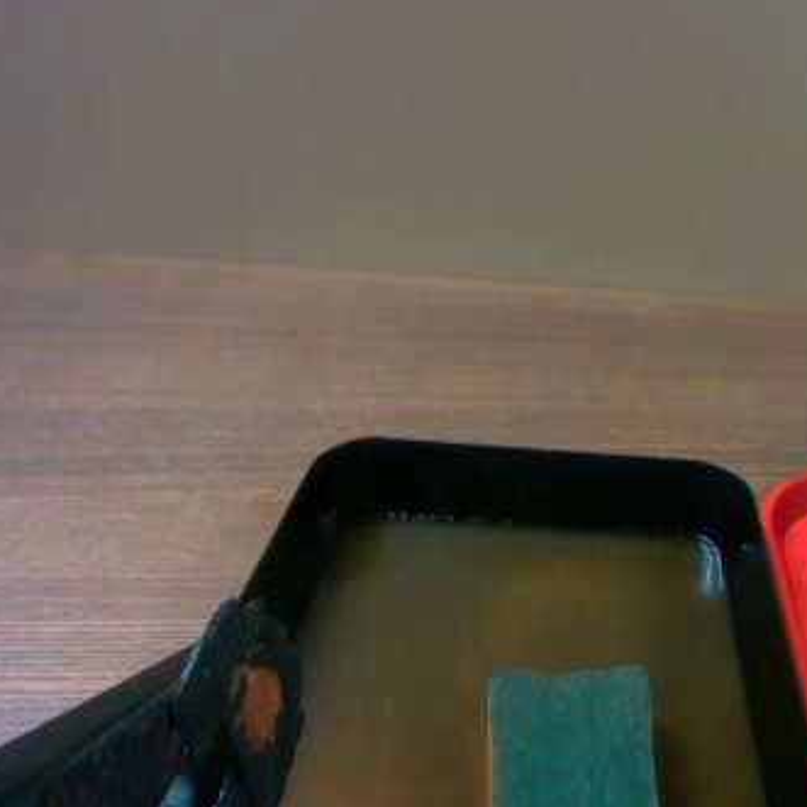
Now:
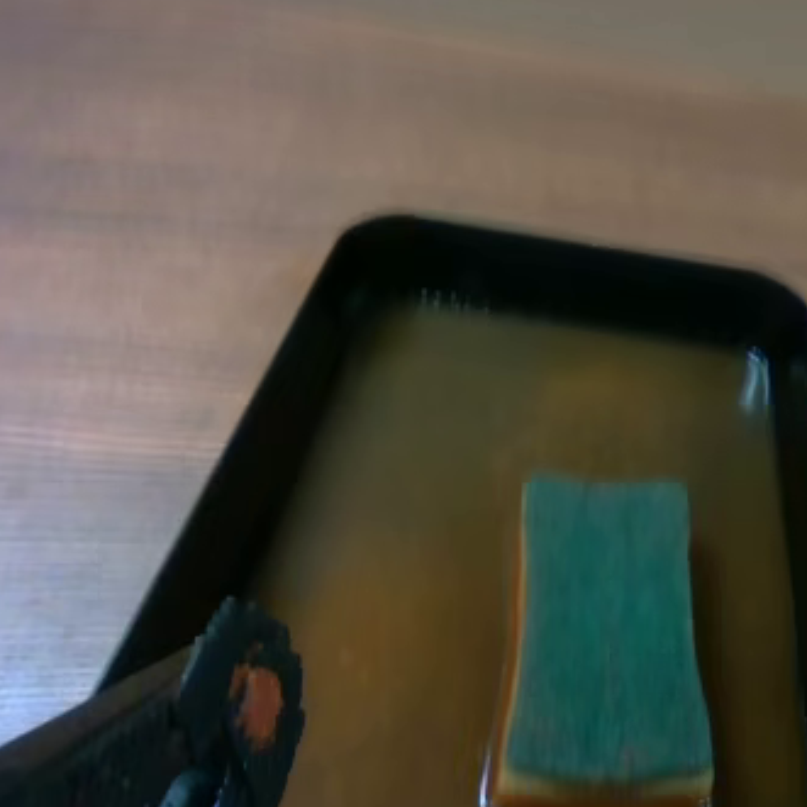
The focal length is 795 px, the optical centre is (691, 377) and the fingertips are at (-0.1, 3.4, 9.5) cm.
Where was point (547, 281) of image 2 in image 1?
[507, 488]
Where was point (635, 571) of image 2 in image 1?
[600, 757]
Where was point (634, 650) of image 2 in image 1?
out of view
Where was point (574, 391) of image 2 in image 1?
[537, 591]
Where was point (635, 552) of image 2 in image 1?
[599, 737]
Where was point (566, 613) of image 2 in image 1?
[534, 806]
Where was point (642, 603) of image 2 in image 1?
[608, 790]
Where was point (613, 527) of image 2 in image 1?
[577, 714]
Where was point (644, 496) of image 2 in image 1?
[606, 680]
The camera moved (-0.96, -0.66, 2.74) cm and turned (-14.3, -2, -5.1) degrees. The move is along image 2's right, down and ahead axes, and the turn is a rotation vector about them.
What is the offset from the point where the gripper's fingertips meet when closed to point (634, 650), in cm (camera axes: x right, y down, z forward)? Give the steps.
Same point in image 1: out of view, so can't triangulate
Estimated depth ≈ 21.4 cm
Right of the camera = (x − centre x) × depth / focal length = (634 − 691) × 21.4 / 795 = -1.5 cm
Down from the camera = (y − centre y) × depth / focal length = (650 − 377) × 21.4 / 795 = 7.3 cm
Offset = (right, down, depth) − fingertips = (-1.5, 7.3, 21.4) − (-0.1, 3.4, 9.5) = (-1.4, 3.9, 11.9) cm
Between the fingers? no
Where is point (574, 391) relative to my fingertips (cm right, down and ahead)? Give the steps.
Same point in image 1: (537, 591)
Lens distortion: small, but there's too little parallax to triangulate reliably
Estimated depth ≈ 31.5 cm
Right of the camera = (x − centre x) × depth / focal length = (574 − 691) × 31.5 / 795 = -4.6 cm
Down from the camera = (y − centre y) × depth / focal length = (391 − 377) × 31.5 / 795 = 0.6 cm
Offset = (right, down, depth) − fingertips = (-4.6, 0.6, 31.5) − (-0.1, 3.4, 9.5) = (-4.5, -2.8, 22.0) cm
Between the fingers? no
